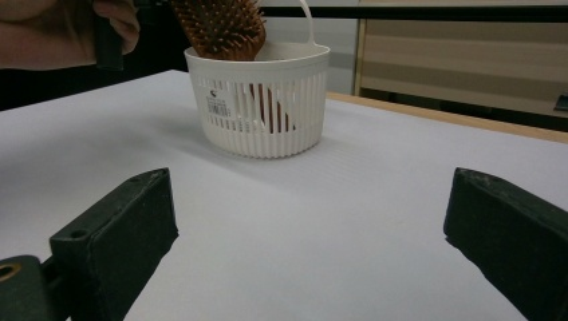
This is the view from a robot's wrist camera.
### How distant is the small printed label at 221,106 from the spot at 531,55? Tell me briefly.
Straight line: 1.290 m.

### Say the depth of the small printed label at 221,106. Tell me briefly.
It's roughly 0.285 m from the lens.

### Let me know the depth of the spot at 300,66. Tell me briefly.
That's 0.262 m.

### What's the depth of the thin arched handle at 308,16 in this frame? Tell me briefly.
Maybe 0.305 m.

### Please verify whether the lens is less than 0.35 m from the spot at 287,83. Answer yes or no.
Yes

